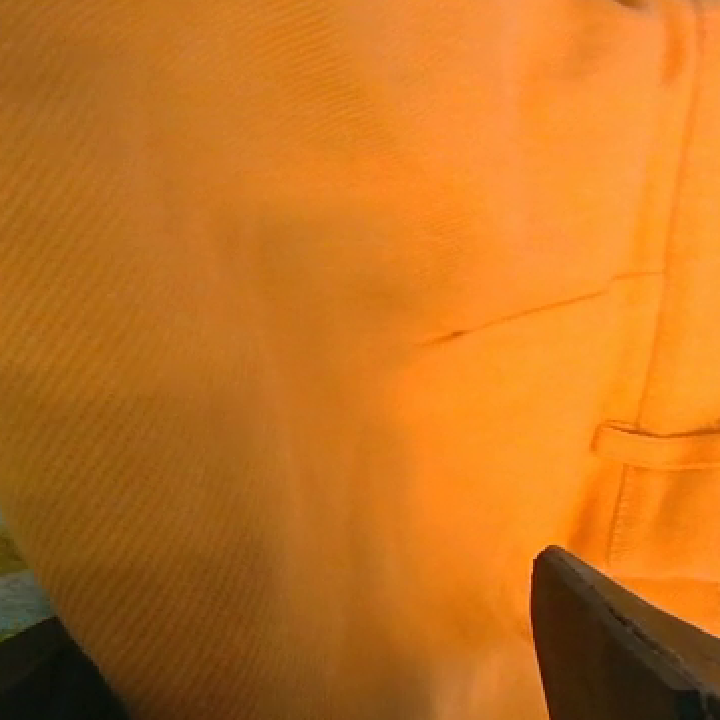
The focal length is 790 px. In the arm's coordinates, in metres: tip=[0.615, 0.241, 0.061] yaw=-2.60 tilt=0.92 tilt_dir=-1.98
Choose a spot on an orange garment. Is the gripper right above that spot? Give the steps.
Orange garment: pixel (318, 296)
Where the gripper would land: (296, 534)
Offset right in the picture ≈ 0.006 m
Offset up in the picture ≈ 0.047 m
Picture right, in the arm's axes = (cos(yaw), sin(yaw)) = (cos(-2.60), sin(-2.60)) = (-0.857, -0.516)
Picture up, in the arm's axes = (-sin(yaw), cos(yaw)) = (0.516, -0.857)
Move = offset right × picture right + offset up × picture up = 0.006 × (-0.857, -0.516) + 0.047 × (0.516, -0.857) = (0.019, -0.043) m
Goal = tip + move = (0.615, 0.241) + (0.019, -0.043) = (0.634, 0.198) m
Distance to move = √(0.019² + (-0.043)²) = 0.047 m
Lined up (within 0.02 m)? 0.047 ≥ 0.02, so no
